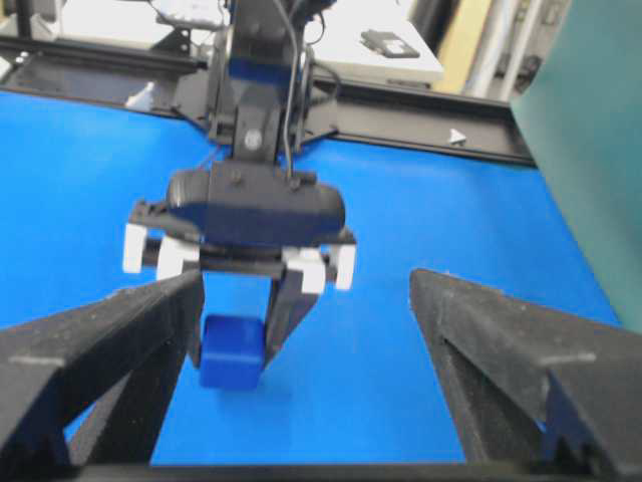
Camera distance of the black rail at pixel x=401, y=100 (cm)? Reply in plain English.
The estimated depth of the black rail at pixel x=401, y=100 from the camera is 88.5 cm.
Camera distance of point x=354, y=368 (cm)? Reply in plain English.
The estimated depth of point x=354, y=368 from the camera is 50.5 cm.
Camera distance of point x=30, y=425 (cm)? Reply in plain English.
The estimated depth of point x=30, y=425 from the camera is 7.9 cm.
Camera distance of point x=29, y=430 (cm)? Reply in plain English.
The estimated depth of point x=29, y=430 from the camera is 7.9 cm.
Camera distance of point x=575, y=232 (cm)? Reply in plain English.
The estimated depth of point x=575, y=232 from the camera is 69.7 cm.
